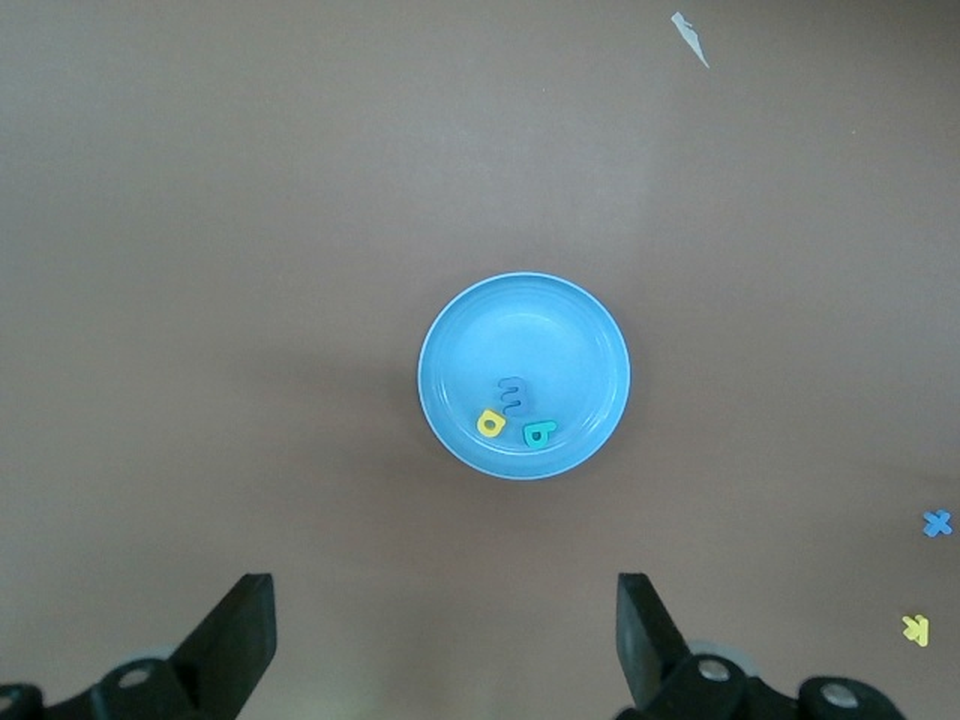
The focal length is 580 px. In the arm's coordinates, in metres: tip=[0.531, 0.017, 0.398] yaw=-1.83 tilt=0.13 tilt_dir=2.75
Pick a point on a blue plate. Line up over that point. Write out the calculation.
Blue plate: pixel (525, 306)
Spot straight below the gripper: (480, 343)
Error right in the image ≈ 0.044 m
Error up in the image ≈ 0.033 m
Image right, in the arm's axes = (cos(yaw), sin(yaw)) = (cos(-1.83), sin(-1.83)) = (-0.256, -0.967)
Image up, in the arm's axes = (-sin(yaw), cos(yaw)) = (0.967, -0.256)
Move = error right × image right + error up × image up = 0.044 × (-0.256, -0.967) + 0.033 × (0.967, -0.256) = (0.021, -0.051) m
New position = tip + move = (0.531, 0.017) + (0.021, -0.051) = (0.552, -0.034) m
Distance to move = √(0.021² + (-0.051)²) = 0.055 m
Already lined up (within 0.02 m)? 0.055 ≥ 0.02, so no
